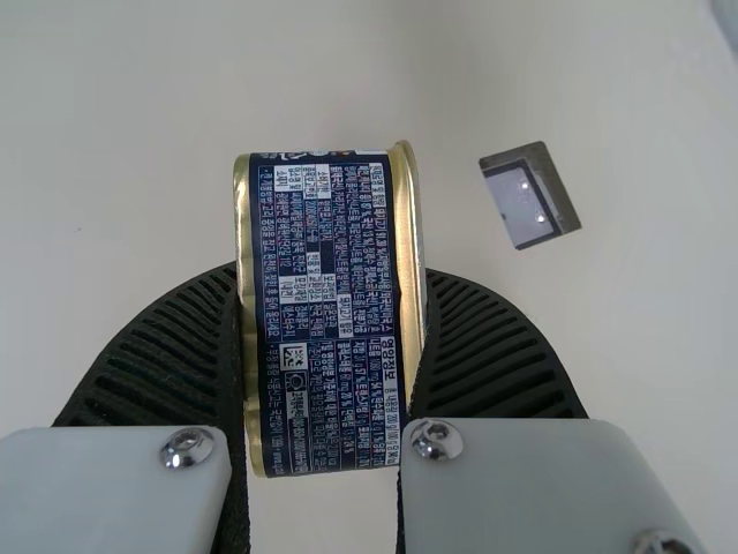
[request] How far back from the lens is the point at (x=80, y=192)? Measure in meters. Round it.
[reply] 0.23 meters
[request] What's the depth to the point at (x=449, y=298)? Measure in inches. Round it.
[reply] 4 inches
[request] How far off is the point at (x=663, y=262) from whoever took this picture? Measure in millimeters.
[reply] 296 millimeters
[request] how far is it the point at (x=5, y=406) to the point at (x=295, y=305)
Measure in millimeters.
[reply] 184 millimeters
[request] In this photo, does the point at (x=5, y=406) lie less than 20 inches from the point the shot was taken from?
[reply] yes
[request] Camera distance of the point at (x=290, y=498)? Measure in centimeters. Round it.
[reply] 22 centimeters
